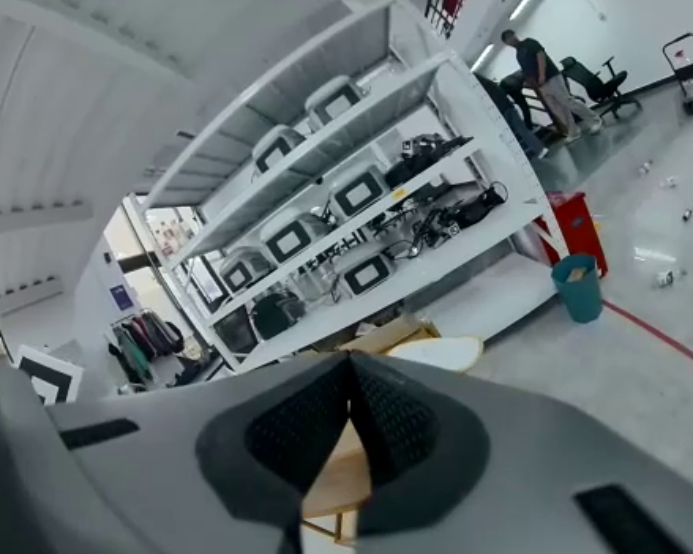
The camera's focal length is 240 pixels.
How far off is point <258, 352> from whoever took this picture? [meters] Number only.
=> 1.54
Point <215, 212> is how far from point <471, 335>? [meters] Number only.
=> 2.02
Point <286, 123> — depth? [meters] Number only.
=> 1.43
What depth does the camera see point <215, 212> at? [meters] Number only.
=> 1.78
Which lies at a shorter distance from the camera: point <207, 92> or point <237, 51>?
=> point <237, 51>
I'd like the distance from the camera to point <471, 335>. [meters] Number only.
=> 1.19
